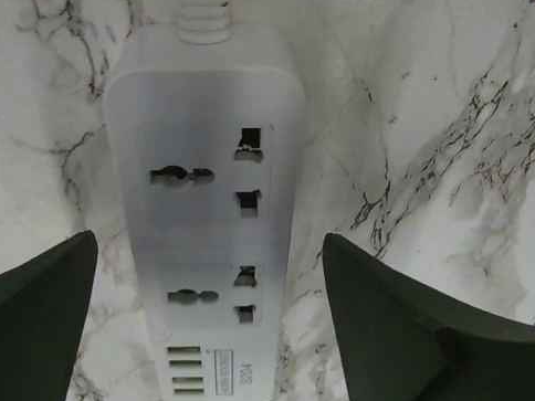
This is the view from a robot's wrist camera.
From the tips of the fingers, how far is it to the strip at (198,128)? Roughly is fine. 54 millimetres.
